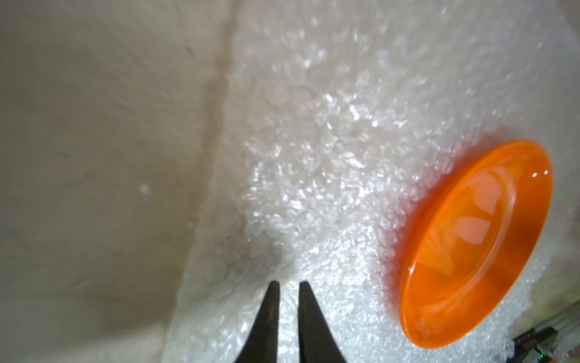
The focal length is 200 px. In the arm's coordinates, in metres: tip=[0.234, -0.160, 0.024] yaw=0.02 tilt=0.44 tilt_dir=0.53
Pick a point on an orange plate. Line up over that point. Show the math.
Orange plate: at (476, 231)
Spot straight below the gripper: (280, 275)
Error right in the picture ≈ 0.169 m
Error up in the picture ≈ -0.009 m, after correcting for the viewing angle (in raw pixels, the point is above the landing spot)
Picture right, in the arm's axes = (cos(yaw), sin(yaw)) = (cos(0.02), sin(0.02)) = (1.000, 0.020)
Picture up, in the arm's axes = (-sin(yaw), cos(yaw)) = (-0.020, 1.000)
Move = error right × picture right + error up × picture up = 0.169 × (1.000, 0.020) + (-0.009) × (-0.020, 1.000) = (0.169, -0.006) m
Goal = tip + move = (0.234, -0.160) + (0.169, -0.006) = (0.403, -0.166) m
Distance to move = √(0.169² + (-0.006)²) = 0.169 m
Lined up already (within 0.02 m)? 0.169 ≥ 0.02, so no
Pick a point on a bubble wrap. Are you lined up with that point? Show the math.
Bubble wrap: at (367, 88)
Spot straight below the gripper: (280, 275)
Error right in the picture ≈ 0.042 m
Error up in the picture ≈ 0.087 m
Picture right, in the arm's axes = (cos(yaw), sin(yaw)) = (cos(0.02), sin(0.02)) = (1.000, 0.020)
Picture up, in the arm's axes = (-sin(yaw), cos(yaw)) = (-0.020, 1.000)
Move = error right × picture right + error up × picture up = 0.042 × (1.000, 0.020) + 0.087 × (-0.020, 1.000) = (0.040, 0.088) m
Goal = tip + move = (0.234, -0.160) + (0.040, 0.088) = (0.274, -0.072) m
Distance to move = √(0.040² + 0.088²) = 0.097 m
Lined up (within 0.02 m)? 0.097 ≥ 0.02, so no
